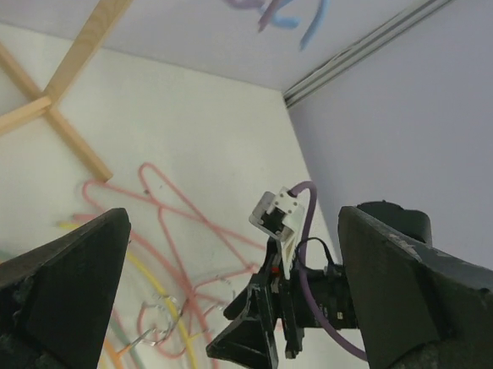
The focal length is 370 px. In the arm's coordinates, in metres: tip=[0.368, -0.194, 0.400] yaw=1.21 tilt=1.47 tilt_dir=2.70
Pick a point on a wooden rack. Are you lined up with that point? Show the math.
Wooden rack: at (43, 100)
Going straight down, the gripper lands at: (14, 329)
Offset right in the image ≈ -0.053 m (as if seen from straight overhead; perspective puts the point's pixel right of the landing spot)
Offset up in the image ≈ 0.273 m
Image right, in the arm's axes = (cos(yaw), sin(yaw)) = (cos(1.21), sin(1.21)) = (0.353, 0.936)
Image up, in the arm's axes = (-sin(yaw), cos(yaw)) = (-0.936, 0.353)
Move = offset right × image right + offset up × image up = -0.053 × (0.353, 0.936) + 0.273 × (-0.936, 0.353) = (-0.274, 0.047) m
Goal = tip + move = (0.368, -0.194) + (-0.274, 0.047) = (0.094, -0.147) m
Distance to move = √((-0.274)² + 0.047²) = 0.278 m
Lined up (within 0.02 m)? 0.278 ≥ 0.02, so no
